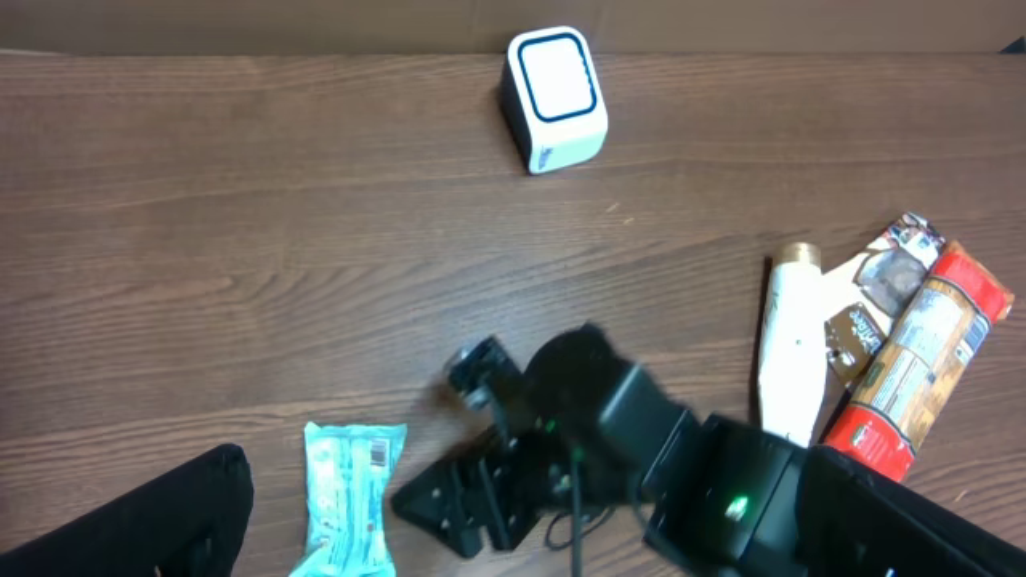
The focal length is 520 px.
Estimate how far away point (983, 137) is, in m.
0.726
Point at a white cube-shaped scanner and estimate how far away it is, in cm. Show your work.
Location: (553, 106)
Endpoints: (532, 32), (570, 163)
Span in pixels = √((570 - 532)² + (163 - 32)²) = 136 px
Real span ≈ 13.7 cm
Depth = focal length × real span / span in pixels = 520 × 13.7 / 136 = 52.4 cm
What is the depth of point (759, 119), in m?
0.662
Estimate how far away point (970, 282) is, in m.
0.570
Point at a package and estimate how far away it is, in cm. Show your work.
Location: (964, 302)
Endpoints: (888, 341), (955, 384)
Span in pixels = √((955 - 888)² + (384 - 341)²) = 80 px
Real span ≈ 8.1 cm
Depth = focal length × real span / span in pixels = 520 × 8.1 / 80 = 52.6 cm
